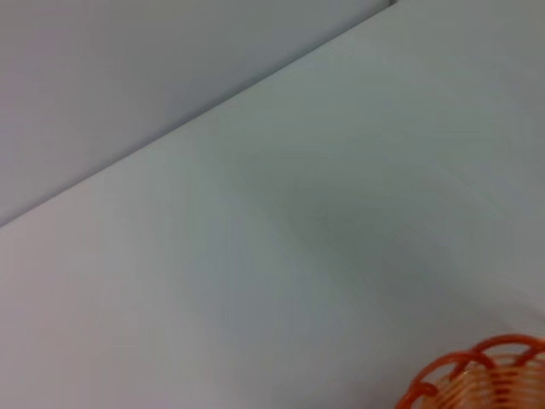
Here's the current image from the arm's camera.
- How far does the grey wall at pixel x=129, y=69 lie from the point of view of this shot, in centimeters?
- 27.0 centimeters
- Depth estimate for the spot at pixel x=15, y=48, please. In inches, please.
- 8.8 inches
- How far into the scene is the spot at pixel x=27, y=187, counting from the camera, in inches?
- 10.8 inches
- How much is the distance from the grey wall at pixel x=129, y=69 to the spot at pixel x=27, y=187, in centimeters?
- 8.2 centimeters
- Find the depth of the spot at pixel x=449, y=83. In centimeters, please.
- 34.8 centimeters
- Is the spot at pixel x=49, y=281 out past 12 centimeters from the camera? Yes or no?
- yes
